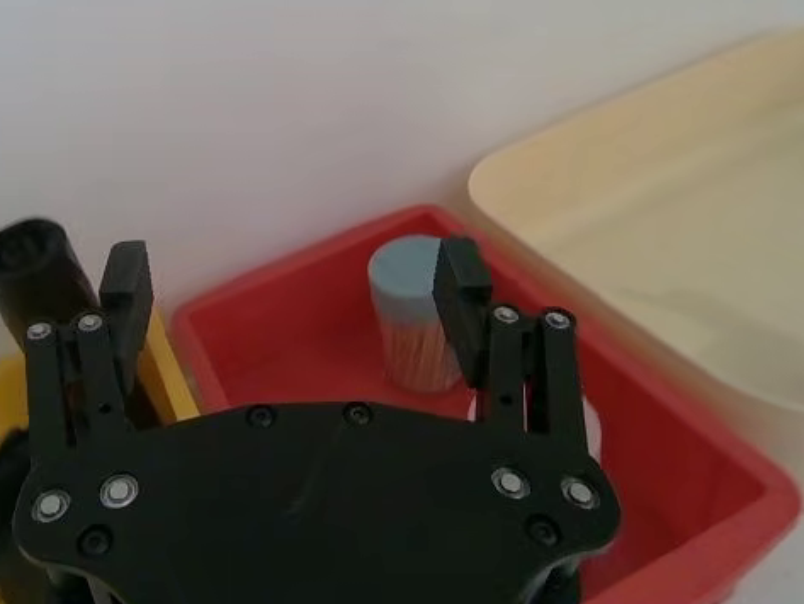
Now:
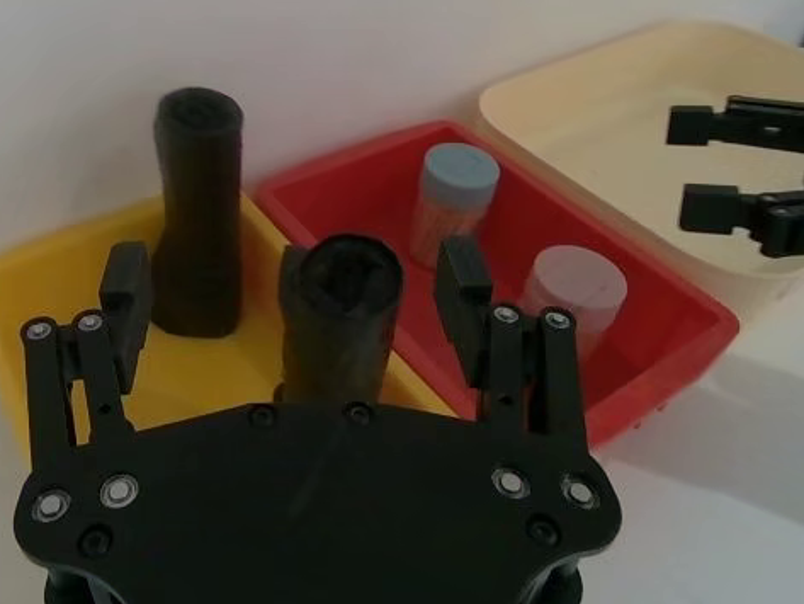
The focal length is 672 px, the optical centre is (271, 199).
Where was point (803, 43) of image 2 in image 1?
out of view
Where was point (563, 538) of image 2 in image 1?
on the gripper
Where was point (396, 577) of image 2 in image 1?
on the gripper
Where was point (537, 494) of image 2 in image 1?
on the gripper
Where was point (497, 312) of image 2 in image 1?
on the gripper
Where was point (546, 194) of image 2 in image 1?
[530, 297]
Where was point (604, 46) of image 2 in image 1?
[654, 83]
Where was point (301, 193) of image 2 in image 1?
[235, 315]
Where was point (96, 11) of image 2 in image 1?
out of view
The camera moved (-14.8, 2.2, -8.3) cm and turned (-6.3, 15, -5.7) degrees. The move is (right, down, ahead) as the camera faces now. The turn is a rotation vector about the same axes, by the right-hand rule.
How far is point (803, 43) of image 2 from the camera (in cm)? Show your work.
Match in image 1: out of view, so can't triangulate
Estimated depth ≈ 85.5 cm
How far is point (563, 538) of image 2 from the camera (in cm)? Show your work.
Match in image 1: it moves with the camera, so can't triangulate
Estimated depth ≈ 10.3 cm
